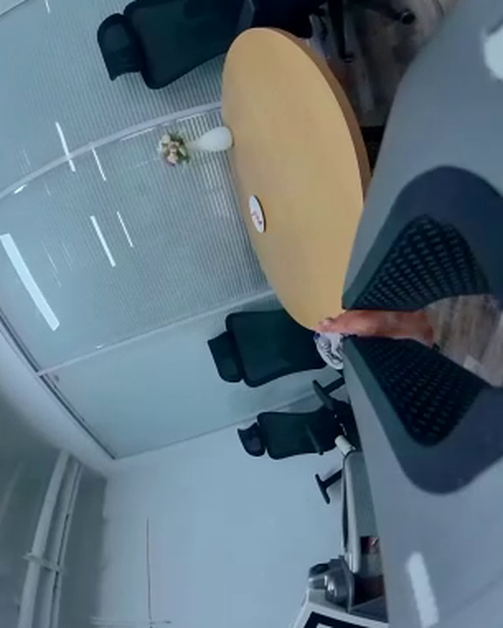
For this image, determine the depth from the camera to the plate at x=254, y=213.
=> about 101.1 cm
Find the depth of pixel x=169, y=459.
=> about 191.2 cm
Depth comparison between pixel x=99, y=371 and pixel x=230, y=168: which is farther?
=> pixel x=99, y=371
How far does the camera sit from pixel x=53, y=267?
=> about 113.2 cm
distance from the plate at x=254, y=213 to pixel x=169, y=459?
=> about 205.9 cm
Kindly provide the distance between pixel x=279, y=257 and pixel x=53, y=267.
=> about 122.6 cm
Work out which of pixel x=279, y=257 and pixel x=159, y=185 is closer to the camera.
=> pixel x=279, y=257
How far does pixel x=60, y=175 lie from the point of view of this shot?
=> about 95.1 cm
